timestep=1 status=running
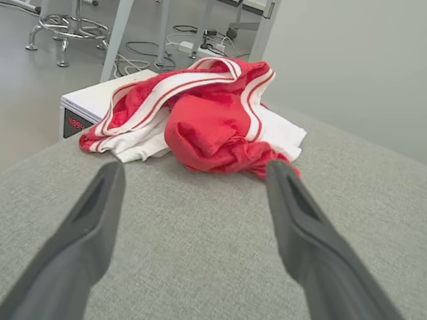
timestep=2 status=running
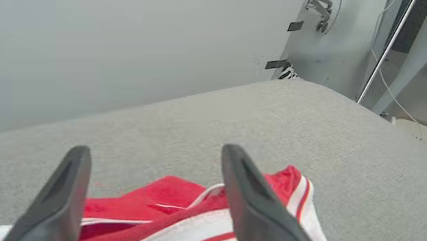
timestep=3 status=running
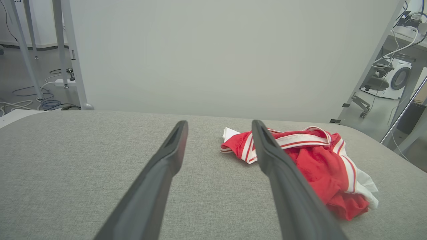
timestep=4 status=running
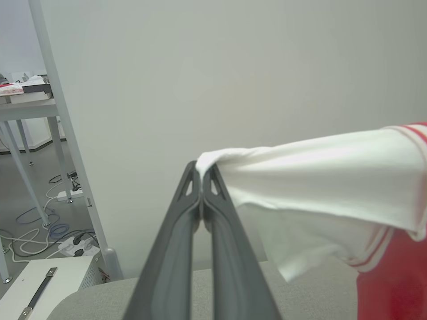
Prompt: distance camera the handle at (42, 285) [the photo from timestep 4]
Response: 68.5 centimetres

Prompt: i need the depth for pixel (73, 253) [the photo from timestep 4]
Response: 98.9 centimetres

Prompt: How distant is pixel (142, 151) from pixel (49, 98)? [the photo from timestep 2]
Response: 28.8 centimetres

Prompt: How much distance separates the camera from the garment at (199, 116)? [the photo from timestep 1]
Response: 32.3 centimetres

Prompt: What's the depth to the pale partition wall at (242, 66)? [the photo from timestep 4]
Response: 52.7 centimetres

